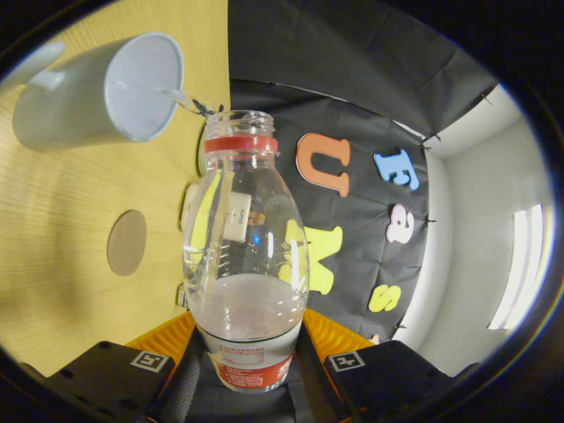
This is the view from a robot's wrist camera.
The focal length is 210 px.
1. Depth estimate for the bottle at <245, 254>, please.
3.2 in
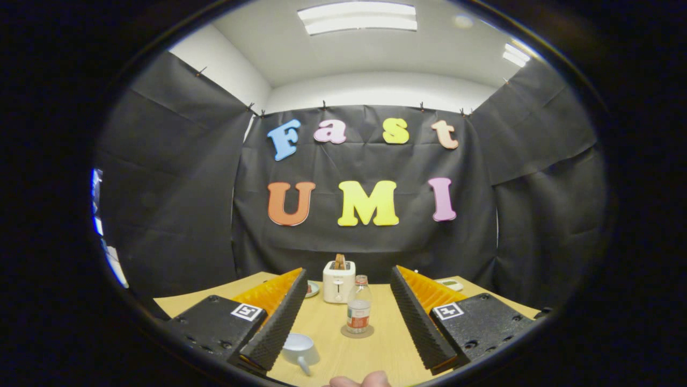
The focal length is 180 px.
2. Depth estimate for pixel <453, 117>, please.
45.2 in
